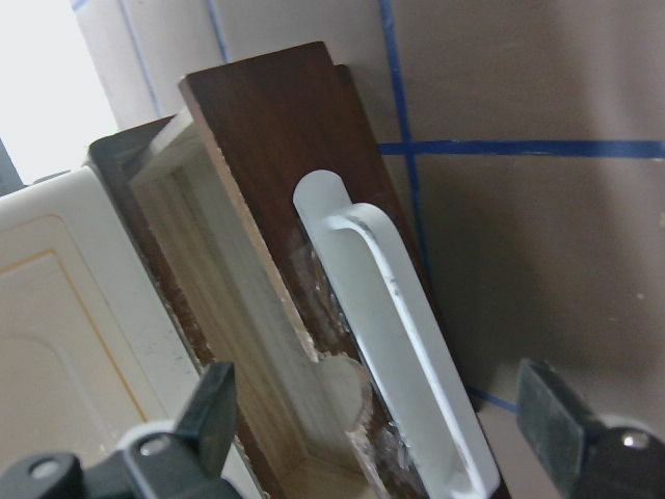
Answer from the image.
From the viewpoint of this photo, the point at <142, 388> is 29.7 centimetres away.
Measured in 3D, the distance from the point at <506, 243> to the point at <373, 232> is 17.9 centimetres.
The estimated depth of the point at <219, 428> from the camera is 12.4 centimetres.
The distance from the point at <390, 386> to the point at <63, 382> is 18.6 centimetres.
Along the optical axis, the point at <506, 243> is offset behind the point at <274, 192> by 13.3 centimetres.
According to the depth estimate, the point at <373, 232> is 20.1 centimetres from the camera.
